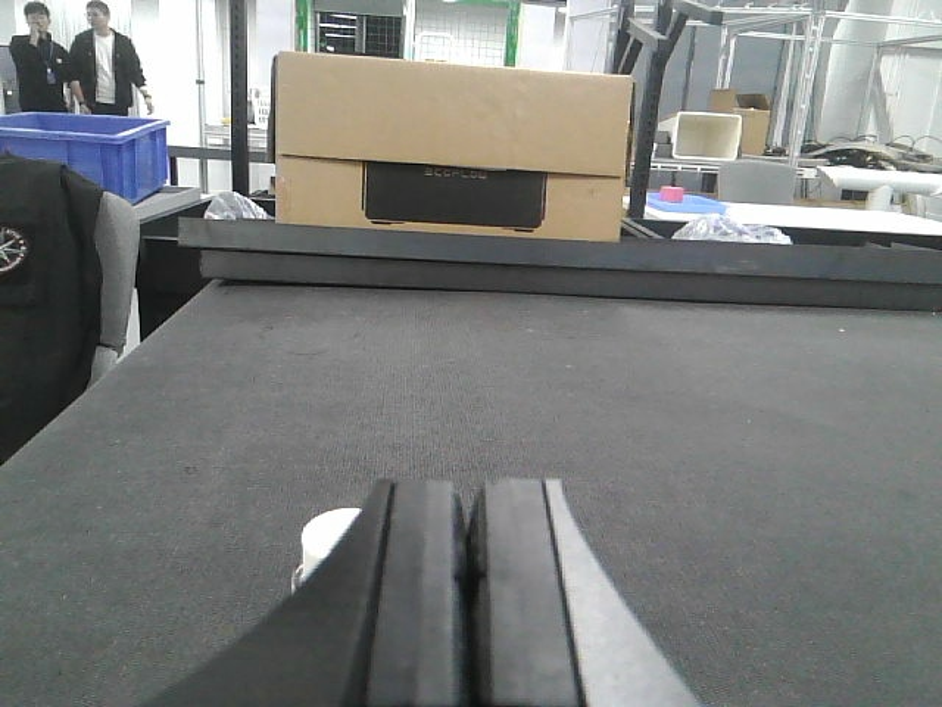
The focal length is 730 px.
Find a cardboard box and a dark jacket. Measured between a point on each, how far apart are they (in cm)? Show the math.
Cardboard box: at (449, 140), depth ≈ 98.0 cm
Dark jacket: at (46, 295), depth ≈ 95.6 cm
Gap in the image plane ≈ 56.6 cm
Depth gap = 98.0 - 95.6 = 2.4 cm
Total distance = √(gap in the image plane² + depth gap²) = √(56.6² + 2.4²) = 56.7 cm
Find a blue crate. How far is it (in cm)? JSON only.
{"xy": [80, 146], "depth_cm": 118.4}
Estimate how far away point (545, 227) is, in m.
1.032
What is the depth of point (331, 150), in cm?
97.6
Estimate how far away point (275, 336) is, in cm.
75.4
